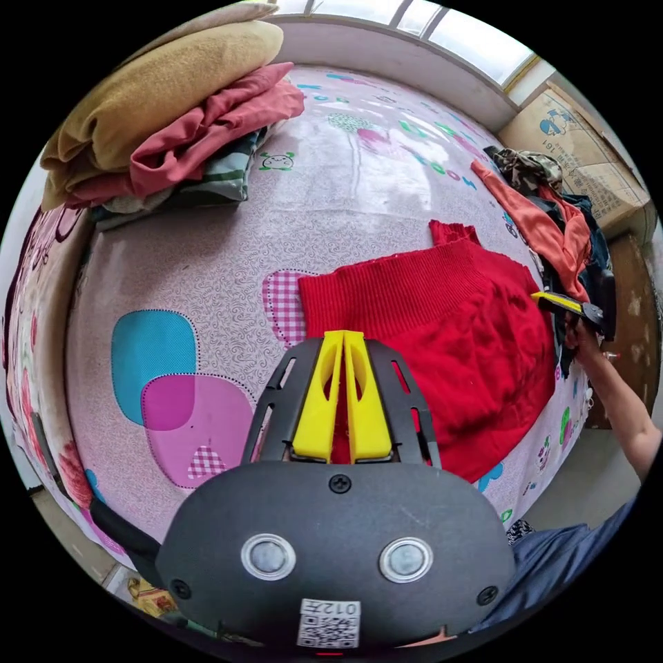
In camera coordinates, the point at x=286, y=164 has a depth of 23.3 centimetres.
The point at x=182, y=313 appears at a camera distance of 17.9 centimetres.
The Euclidean distance from the point at x=286, y=164 to the point at x=481, y=409 measures 43.7 centimetres.
Relative to the camera, the point at x=222, y=330 sits at a depth of 18.6 centimetres.
A straight line from the point at x=182, y=313 to the point at x=501, y=271 would be 47.6 centimetres long.
Checking the point at x=309, y=264 against the point at x=481, y=228, the one with less depth is the point at x=309, y=264.
